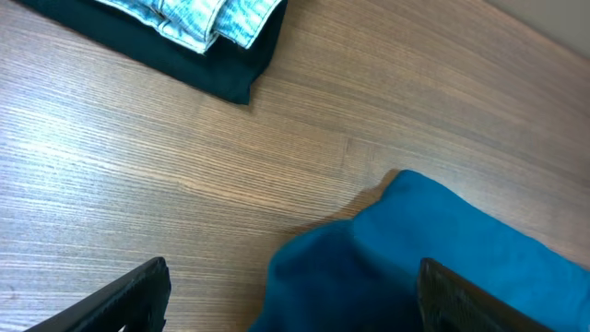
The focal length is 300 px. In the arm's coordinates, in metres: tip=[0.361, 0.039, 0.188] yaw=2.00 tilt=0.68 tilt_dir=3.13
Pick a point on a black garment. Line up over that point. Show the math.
Black garment: pixel (222, 72)
Going straight down, the gripper lands at: (223, 231)
Gap right in the picture ≈ -0.012 m
Gap up in the picture ≈ 0.147 m
Picture right, in the arm's axes = (cos(yaw), sin(yaw)) = (cos(2.00), sin(2.00)) = (-0.416, 0.909)
Picture up, in the arm's axes = (-sin(yaw), cos(yaw)) = (-0.909, -0.416)
Move = gap right × picture right + gap up × picture up = -0.012 × (-0.416, 0.909) + 0.147 × (-0.909, -0.416) = (-0.129, -0.072) m
Target = tip + move = (0.361, 0.039) + (-0.129, -0.072) = (0.232, -0.033) m
Length of the move = √((-0.129)² + (-0.072)²) = 0.148 m
Lined up before the move (within 0.02 m)? 0.148 ≥ 0.02, so no
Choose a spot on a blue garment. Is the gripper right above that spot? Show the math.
Blue garment: pixel (343, 271)
Going straight down, the gripper lands at: (223, 231)
Gap right in the picture ≈ 0.125 m
Gap up in the picture ≈ -0.043 m
Picture right, in the arm's axes = (cos(yaw), sin(yaw)) = (cos(2.00), sin(2.00)) = (-0.416, 0.909)
Picture up, in the arm's axes = (-sin(yaw), cos(yaw)) = (-0.909, -0.416)
Move = gap right × picture right + gap up × picture up = 0.125 × (-0.416, 0.909) + (-0.043) × (-0.909, -0.416) = (-0.013, 0.132) m
Target = tip + move = (0.361, 0.039) + (-0.013, 0.132) = (0.348, 0.171) m
Length of the move = √((-0.013)² + 0.132²) = 0.133 m
Lined up (within 0.02 m)? 0.133 ≥ 0.02, so no
